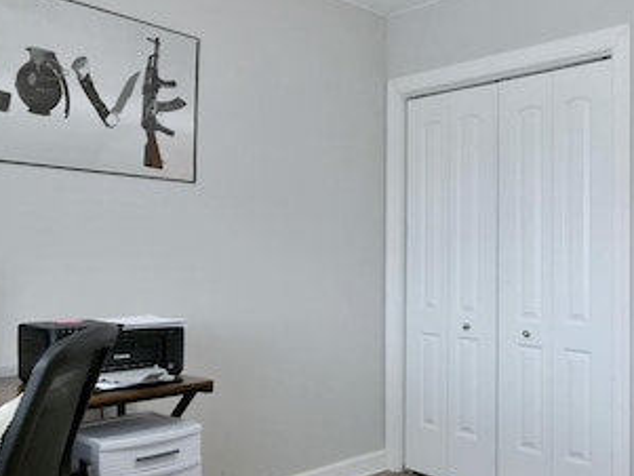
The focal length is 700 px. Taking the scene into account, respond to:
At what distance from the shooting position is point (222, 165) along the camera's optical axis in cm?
334

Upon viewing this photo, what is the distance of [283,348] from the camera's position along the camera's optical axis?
3522mm

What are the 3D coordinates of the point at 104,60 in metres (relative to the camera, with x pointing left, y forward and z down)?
(0.84, 3.01, -0.72)

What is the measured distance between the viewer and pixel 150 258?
3.11 meters

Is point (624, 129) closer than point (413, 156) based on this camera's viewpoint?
Yes

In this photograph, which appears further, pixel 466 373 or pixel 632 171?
pixel 466 373

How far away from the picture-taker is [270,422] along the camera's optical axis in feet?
11.4

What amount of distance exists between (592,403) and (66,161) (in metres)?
2.44

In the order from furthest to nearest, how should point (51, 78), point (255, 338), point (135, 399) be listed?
point (255, 338)
point (51, 78)
point (135, 399)

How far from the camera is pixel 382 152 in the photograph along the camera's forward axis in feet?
13.0

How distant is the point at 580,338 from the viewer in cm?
306

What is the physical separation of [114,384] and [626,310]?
202 centimetres

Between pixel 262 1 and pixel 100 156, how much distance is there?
1131mm

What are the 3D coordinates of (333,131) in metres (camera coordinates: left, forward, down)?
(-0.10, 3.75, -0.56)

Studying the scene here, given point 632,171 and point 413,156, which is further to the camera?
point 413,156

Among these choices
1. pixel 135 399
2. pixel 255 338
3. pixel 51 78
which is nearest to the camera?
pixel 135 399

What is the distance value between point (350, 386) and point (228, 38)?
189 cm

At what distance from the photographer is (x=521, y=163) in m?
3.32

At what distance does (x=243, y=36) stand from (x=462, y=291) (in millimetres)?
1673

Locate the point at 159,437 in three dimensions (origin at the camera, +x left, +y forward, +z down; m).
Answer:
(0.50, 2.36, 0.64)

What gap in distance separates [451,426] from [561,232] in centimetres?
122

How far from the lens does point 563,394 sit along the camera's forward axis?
10.2ft

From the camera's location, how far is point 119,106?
3045mm
